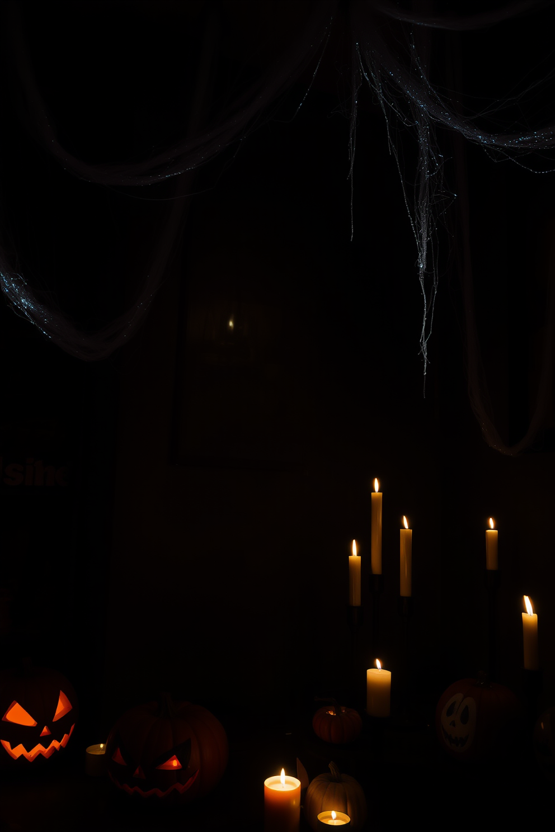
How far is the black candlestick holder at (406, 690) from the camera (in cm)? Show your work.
Opposite edges: (406, 596), (405, 719)
Real size ≈ 35.6 cm
Size in the image = √((406 − 405)² + (719 − 596)²) = 123 px
Focal length ≈ 600 px
Distance from the camera = focal length × real size / size in the image = 600 × 35.6 / 123 = 173.7 cm
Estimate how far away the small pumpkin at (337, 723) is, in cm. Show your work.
Opposite edges: (312, 723), (362, 723)
Real size ≈ 12.8 cm
Size in the image = 362 − 312 = 50 px
Distance from the camera = focal length × real size / size in the image = 600 × 12.8 / 50 = 153.6 cm
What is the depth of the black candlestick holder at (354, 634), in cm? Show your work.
Opposite edges: (354, 605), (354, 706)
Real size ≈ 29.5 cm
Size in the image = 706 − 605 = 101 px
Distance from the camera = focal length × real size / size in the image = 600 × 29.5 / 101 = 175.2 cm
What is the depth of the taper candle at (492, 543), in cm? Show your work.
Opposite edges: (491, 518), (492, 570)
Real size ≈ 14.6 cm
Size in the image = √((492 − 491)² + (570 − 518)²) = 52 px
Distance from the camera = focal length × real size / size in the image = 600 × 14.6 / 52 = 168.5 cm
